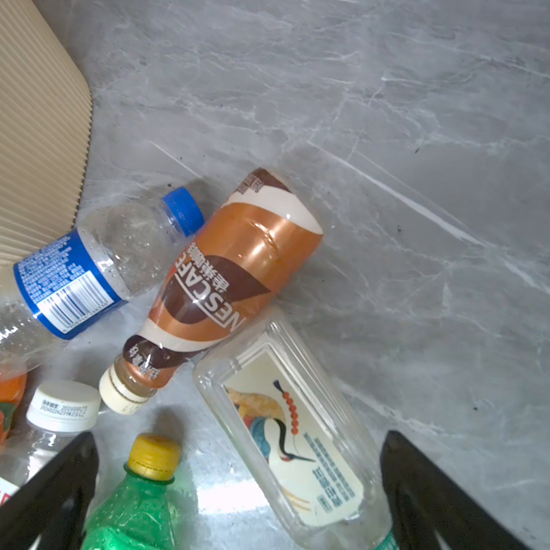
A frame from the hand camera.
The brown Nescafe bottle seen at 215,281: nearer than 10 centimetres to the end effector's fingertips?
yep
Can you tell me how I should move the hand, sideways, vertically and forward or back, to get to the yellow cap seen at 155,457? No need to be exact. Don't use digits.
left five centimetres; down nine centimetres; forward six centimetres
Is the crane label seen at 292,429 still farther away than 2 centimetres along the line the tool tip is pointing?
yep
